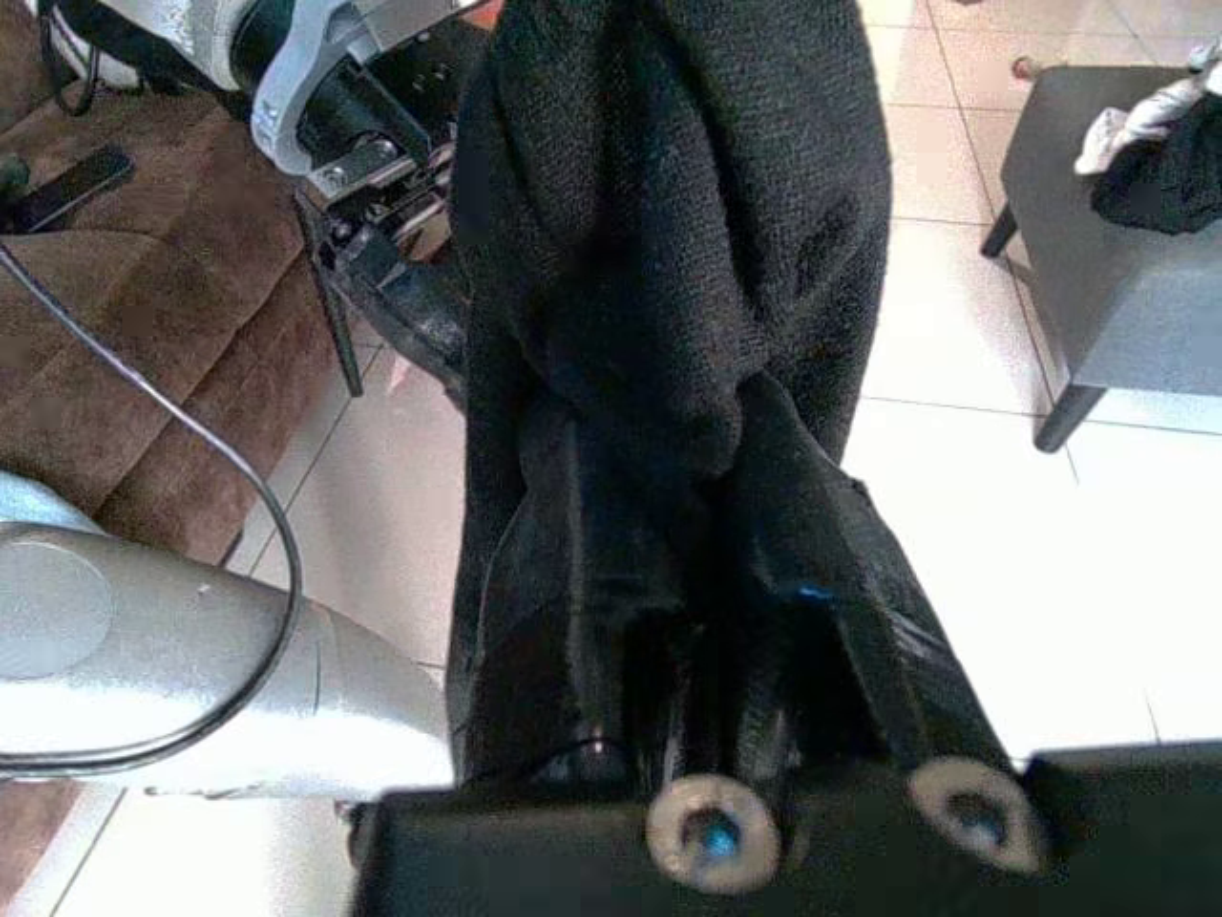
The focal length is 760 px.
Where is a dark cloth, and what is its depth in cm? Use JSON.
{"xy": [673, 180], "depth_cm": 6.1}
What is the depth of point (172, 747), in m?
0.27
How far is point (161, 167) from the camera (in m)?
0.92
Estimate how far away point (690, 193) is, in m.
0.06
